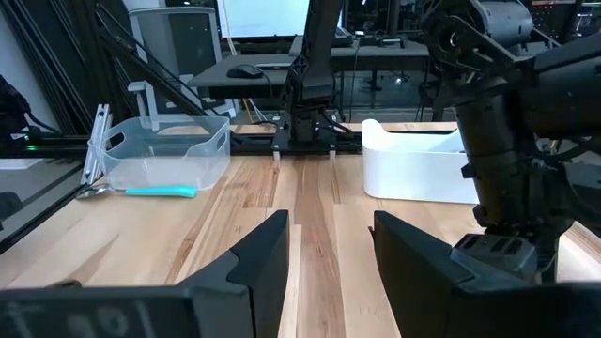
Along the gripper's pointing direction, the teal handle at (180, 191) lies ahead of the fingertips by 326 millimetres.
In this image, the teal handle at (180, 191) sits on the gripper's left.
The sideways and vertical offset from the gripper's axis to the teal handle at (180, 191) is 203 millimetres left and 139 millimetres down.
